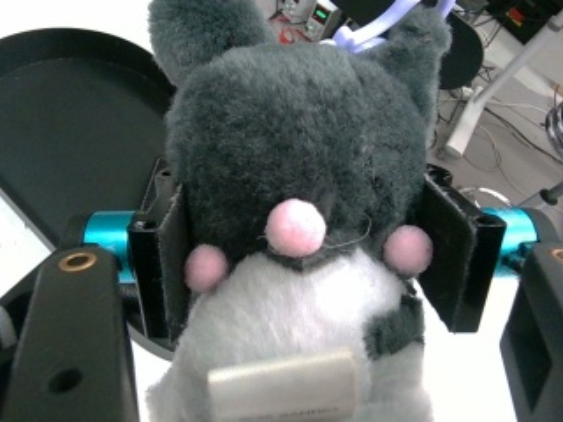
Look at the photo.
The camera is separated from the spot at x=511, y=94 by 183.1 cm.
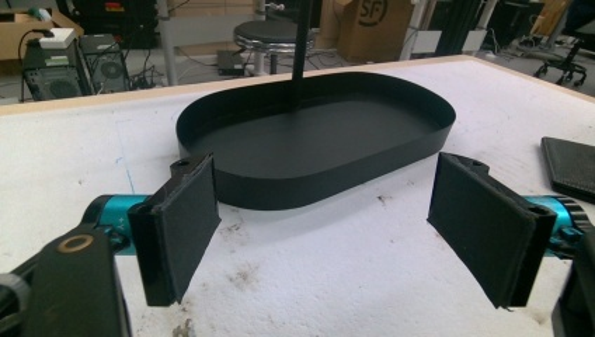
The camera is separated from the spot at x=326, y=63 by 233.8 cm.
